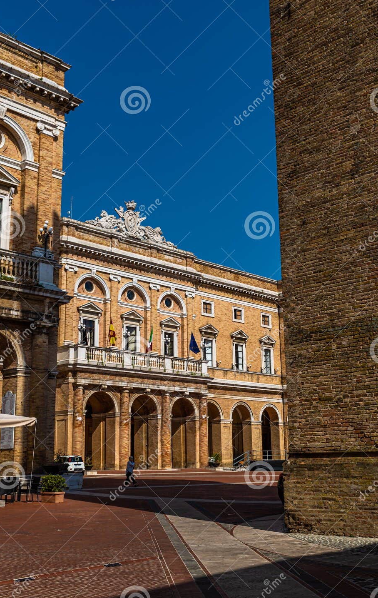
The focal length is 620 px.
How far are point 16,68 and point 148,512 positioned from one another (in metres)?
17.3

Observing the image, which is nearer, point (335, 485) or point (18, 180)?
point (335, 485)

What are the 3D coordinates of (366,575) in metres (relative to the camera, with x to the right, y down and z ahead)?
(2.06, 3.22, 7.16)

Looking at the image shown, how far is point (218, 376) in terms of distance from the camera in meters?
46.5

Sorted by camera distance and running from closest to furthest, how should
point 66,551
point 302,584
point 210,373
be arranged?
point 302,584 < point 66,551 < point 210,373

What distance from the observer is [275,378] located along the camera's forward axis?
52383 mm

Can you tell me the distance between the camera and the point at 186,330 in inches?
1776

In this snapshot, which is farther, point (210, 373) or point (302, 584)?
point (210, 373)

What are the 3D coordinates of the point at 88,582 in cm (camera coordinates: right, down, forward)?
(-114, 320, 698)

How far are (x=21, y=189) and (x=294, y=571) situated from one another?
19.8 meters

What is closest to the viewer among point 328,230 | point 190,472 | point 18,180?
point 328,230

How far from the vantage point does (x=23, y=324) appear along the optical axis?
22.0m

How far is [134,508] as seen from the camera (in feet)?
52.8

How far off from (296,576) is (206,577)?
104 cm

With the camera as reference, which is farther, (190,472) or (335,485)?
(190,472)

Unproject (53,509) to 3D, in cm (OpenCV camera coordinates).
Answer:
(-353, 551, 1616)

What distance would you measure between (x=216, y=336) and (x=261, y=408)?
23.7 feet

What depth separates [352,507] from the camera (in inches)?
393

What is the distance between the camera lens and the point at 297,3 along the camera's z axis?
12.4 metres

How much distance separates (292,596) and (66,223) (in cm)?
3396

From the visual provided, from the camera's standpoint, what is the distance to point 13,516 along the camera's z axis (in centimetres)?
1467

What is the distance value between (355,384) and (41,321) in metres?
14.3

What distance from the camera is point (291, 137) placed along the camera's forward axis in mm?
12146
